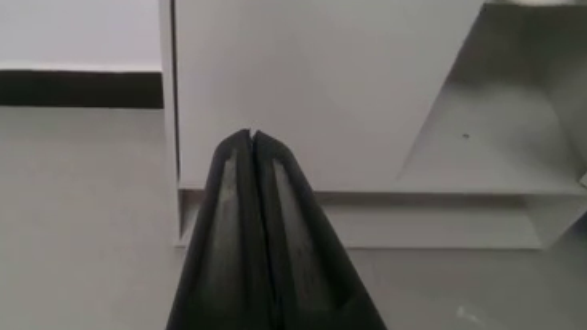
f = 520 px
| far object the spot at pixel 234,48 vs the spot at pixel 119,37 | spot at pixel 119,37 |
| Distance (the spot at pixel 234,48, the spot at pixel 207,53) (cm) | 2.1 |
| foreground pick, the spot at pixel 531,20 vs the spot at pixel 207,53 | spot at pixel 207,53 |
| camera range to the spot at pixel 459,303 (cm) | 65.4 |
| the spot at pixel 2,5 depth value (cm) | 58.6 |
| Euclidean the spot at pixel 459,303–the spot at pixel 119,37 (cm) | 53.2 |
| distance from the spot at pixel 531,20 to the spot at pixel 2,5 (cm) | 65.4 |
